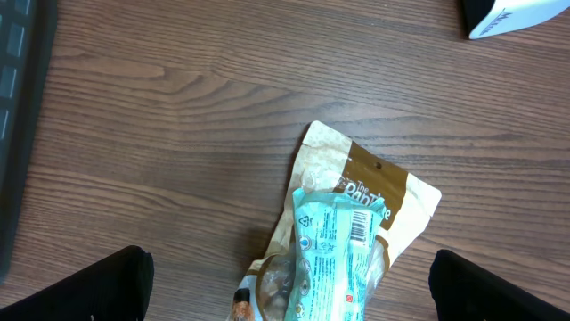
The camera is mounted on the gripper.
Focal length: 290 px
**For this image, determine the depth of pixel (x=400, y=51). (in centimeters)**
29.6 cm

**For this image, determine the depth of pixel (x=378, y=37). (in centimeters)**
29.6 cm

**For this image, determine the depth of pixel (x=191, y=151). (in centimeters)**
29.7 cm

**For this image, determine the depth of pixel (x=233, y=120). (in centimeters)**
29.7 cm

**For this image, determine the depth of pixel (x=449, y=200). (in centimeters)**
29.7 cm

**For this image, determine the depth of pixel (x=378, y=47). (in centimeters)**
29.6 cm

